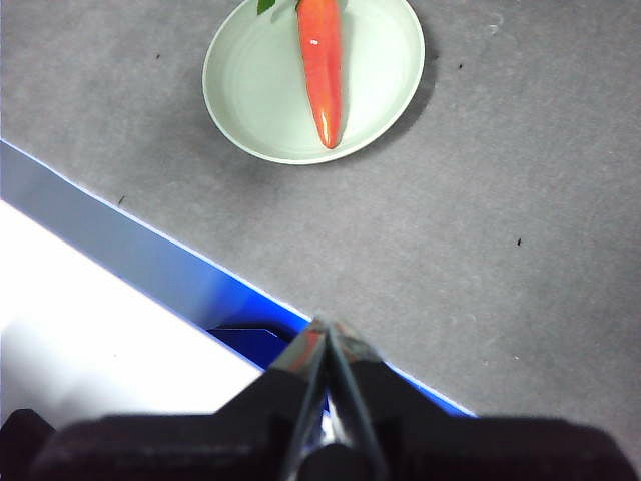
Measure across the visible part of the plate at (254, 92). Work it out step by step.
Physical span ≈ 19.1 cm
Edges: (202, 82), (418, 82)
Span in pixels = 418 − 202 = 216 px
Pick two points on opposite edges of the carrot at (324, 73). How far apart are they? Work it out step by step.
Physical span ≈ 2.9 cm
Edges: (305, 75), (339, 72)
Span in pixels = √((339 − 305)² + (75 − 72)²) = 34 px
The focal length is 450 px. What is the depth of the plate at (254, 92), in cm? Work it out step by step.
Distance from the camera = focal length × physical span / span in pixels = 450 × 19.1 / 216 = 39.8 cm
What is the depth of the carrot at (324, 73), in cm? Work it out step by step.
Distance from the camera = focal length × physical span / span in pixels = 450 × 2.9 / 34 = 38.4 cm
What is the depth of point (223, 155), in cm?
40.6
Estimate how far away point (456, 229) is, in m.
0.350
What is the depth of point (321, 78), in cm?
37.6
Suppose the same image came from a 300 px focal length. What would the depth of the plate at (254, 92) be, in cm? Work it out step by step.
Distance from the camera = focal length × physical span / span in pixels = 300 × 19.1 / 216 = 26.5 cm
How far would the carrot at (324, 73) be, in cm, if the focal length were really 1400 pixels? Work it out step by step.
Distance from the camera = focal length × physical span / span in pixels = 1400 × 2.9 / 34 = 119.4 cm
